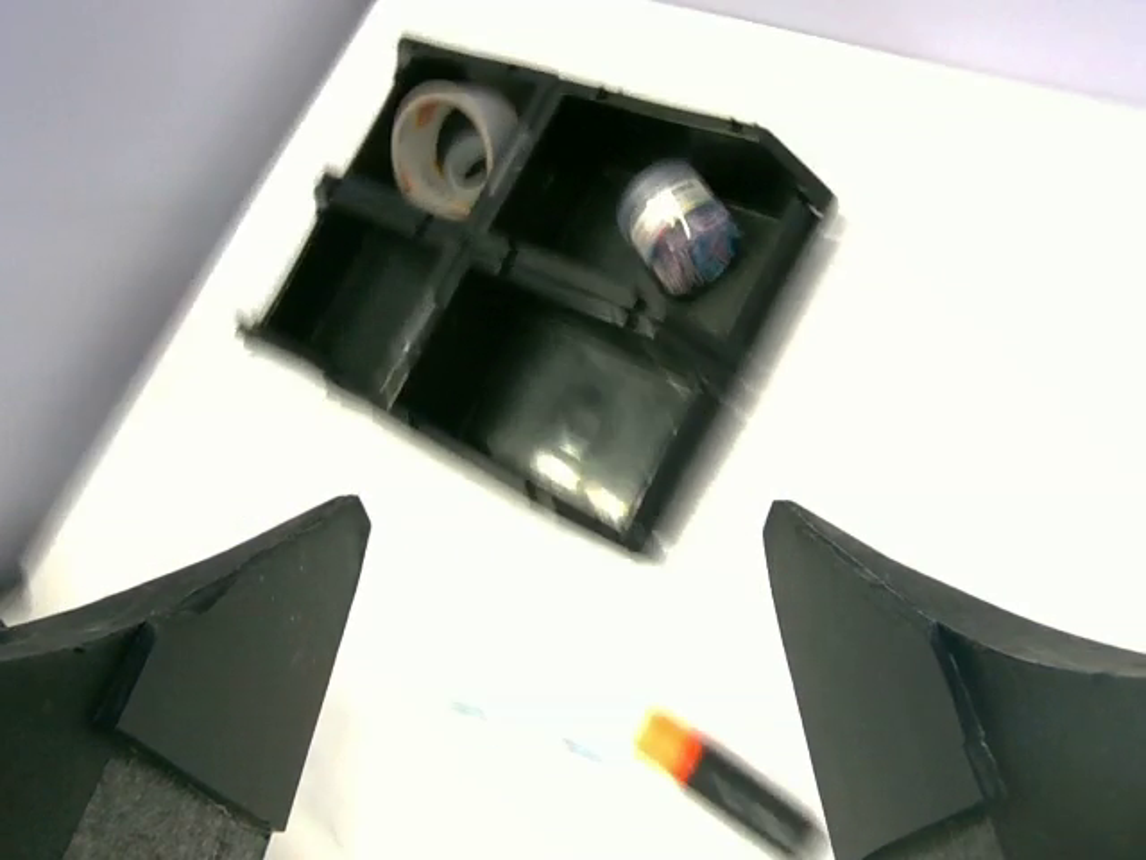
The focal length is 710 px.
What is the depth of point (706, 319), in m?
0.446
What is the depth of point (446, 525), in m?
0.470
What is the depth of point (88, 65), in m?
0.536
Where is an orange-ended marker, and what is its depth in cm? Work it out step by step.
Location: (735, 792)
Opposite edges: (712, 809), (744, 766)
Apparent size = sqrt((744 - 712)^2 + (809 - 766)^2) = 54 px
True size: about 2.8 cm
Depth = focal length * true size / apparent size = 710 * 2.8 / 54 = 36.8 cm
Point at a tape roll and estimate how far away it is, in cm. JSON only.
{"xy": [443, 156], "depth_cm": 52.7}
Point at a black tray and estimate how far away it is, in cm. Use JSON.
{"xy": [511, 330], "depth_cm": 49.0}
